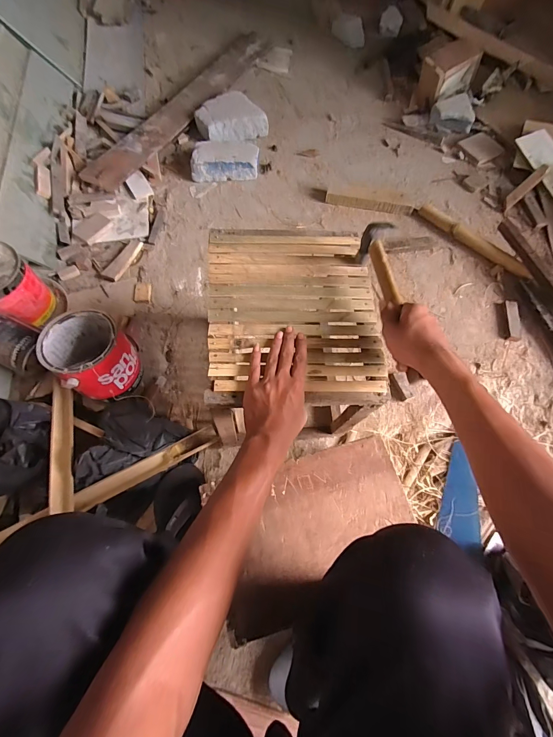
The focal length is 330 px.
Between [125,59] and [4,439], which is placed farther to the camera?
[125,59]

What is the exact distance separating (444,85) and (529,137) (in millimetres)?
377

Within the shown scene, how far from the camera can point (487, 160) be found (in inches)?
44.21

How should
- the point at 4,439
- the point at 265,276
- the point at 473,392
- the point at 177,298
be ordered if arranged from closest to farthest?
the point at 473,392 → the point at 265,276 → the point at 4,439 → the point at 177,298

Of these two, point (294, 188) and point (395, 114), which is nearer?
point (294, 188)

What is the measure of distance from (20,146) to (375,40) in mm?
1406

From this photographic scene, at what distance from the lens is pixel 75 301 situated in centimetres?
87.0

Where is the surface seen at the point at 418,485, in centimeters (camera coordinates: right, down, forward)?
(31.8, 26.2, 74.3)

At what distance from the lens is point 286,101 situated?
1.253 meters

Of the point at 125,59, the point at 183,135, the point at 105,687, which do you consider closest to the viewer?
the point at 105,687

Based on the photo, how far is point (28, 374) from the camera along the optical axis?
0.759 meters

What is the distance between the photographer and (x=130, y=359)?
71.1 cm

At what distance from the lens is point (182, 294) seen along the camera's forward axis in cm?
89.8

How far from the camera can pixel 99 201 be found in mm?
1011

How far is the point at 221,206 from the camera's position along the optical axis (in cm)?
103.7

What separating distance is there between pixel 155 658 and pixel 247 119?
136.5 centimetres

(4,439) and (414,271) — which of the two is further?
(414,271)

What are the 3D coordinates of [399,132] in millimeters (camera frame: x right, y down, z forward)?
(441, -844, 1186)

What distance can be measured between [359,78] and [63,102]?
3.617 feet

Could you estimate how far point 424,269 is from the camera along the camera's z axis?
94.2 cm

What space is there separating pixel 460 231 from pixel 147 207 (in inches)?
36.88

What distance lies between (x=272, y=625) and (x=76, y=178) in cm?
126.5

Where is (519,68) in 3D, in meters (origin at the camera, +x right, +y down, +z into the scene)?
(0.894, -1.104, 1.221)
